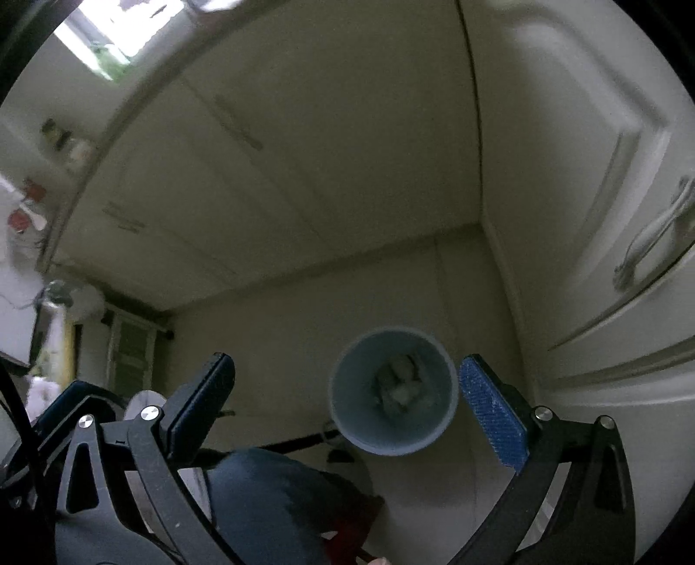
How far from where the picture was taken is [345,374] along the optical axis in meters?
0.511

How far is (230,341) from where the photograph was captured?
0.900 metres

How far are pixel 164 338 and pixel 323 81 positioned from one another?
1.267m

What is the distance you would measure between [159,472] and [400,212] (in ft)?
2.192

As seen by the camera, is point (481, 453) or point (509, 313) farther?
point (509, 313)

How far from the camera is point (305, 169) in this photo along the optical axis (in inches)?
19.68

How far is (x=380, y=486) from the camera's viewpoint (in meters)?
0.548

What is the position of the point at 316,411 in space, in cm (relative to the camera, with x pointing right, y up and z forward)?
(-7.7, -36.9, 68.3)

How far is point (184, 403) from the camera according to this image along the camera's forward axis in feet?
0.223

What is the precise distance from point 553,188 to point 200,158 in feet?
1.959

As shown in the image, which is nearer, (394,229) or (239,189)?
(239,189)

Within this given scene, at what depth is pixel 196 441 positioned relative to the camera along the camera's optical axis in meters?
0.067

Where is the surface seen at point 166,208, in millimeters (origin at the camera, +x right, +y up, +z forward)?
(-430, 174, 531)

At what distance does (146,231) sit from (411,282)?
75.8 cm

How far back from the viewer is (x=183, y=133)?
14.60 inches

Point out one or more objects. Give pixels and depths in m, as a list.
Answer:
- cabinet doors [303, 152]: 0.461 m

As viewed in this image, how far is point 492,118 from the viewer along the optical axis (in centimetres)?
34.4

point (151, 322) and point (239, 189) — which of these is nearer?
point (239, 189)
